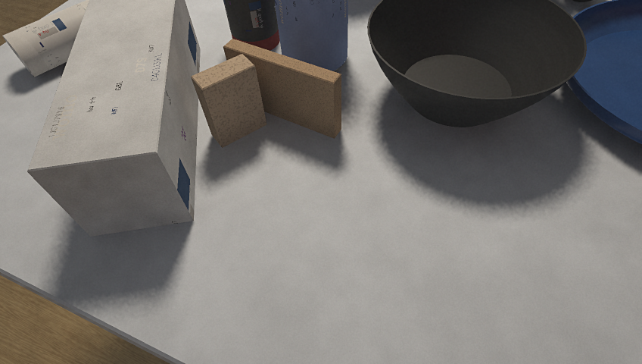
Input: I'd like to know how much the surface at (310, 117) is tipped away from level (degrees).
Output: roughly 90°
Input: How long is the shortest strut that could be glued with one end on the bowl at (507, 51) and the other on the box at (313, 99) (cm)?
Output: roughly 3.1 centimeters
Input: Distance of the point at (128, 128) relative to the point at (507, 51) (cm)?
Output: roughly 32.7 centimeters
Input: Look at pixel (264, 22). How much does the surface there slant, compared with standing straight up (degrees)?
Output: roughly 0°
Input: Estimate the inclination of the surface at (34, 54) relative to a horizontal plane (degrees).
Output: roughly 73°
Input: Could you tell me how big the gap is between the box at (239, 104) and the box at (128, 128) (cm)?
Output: roughly 1.3 centimeters
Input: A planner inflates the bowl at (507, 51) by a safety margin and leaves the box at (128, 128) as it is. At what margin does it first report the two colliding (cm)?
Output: roughly 15.1 centimeters
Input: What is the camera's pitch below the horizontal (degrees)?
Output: roughly 53°
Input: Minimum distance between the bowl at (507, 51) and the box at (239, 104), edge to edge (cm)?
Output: roughly 9.1 centimeters
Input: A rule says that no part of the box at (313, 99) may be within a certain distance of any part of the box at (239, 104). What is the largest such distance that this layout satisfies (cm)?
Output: roughly 0.5 centimeters
